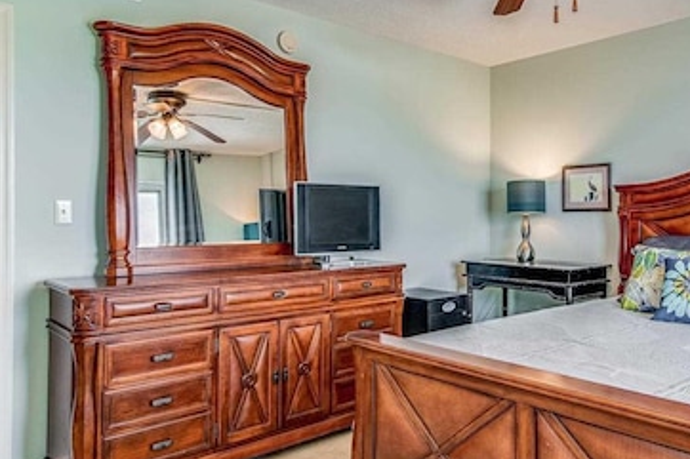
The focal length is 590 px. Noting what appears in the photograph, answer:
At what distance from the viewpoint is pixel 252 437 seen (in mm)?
2957

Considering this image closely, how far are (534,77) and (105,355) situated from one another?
3.57 m

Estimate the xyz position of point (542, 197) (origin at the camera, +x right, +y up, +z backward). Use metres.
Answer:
(1.48, 0.24, -4.27)

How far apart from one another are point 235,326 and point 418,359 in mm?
1179

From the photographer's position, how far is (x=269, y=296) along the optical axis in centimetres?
300

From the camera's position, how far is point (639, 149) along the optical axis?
12.5 ft

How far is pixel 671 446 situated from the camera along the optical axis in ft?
4.26

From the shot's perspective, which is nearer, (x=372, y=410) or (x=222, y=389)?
(x=372, y=410)

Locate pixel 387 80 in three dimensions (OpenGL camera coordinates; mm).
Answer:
(320, 1048, -4198)

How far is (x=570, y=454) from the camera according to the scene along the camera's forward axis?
5.02ft

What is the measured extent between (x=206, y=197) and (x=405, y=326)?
1.56m

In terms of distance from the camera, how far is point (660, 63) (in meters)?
3.69

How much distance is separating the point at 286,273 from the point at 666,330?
183cm

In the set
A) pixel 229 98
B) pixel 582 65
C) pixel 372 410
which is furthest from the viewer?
pixel 582 65

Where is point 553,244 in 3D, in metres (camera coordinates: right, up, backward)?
(1.61, -0.12, -4.40)

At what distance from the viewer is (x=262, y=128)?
3589 mm

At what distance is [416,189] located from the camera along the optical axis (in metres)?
4.37

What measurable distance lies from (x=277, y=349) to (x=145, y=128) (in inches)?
51.5

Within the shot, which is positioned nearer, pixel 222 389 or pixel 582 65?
pixel 222 389

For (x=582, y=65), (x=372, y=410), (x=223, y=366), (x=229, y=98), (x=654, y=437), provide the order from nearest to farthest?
(x=654, y=437) < (x=372, y=410) < (x=223, y=366) < (x=229, y=98) < (x=582, y=65)

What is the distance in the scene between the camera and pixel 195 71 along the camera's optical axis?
331cm

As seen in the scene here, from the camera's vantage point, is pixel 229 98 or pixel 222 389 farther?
pixel 229 98

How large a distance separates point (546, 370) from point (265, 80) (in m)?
2.46
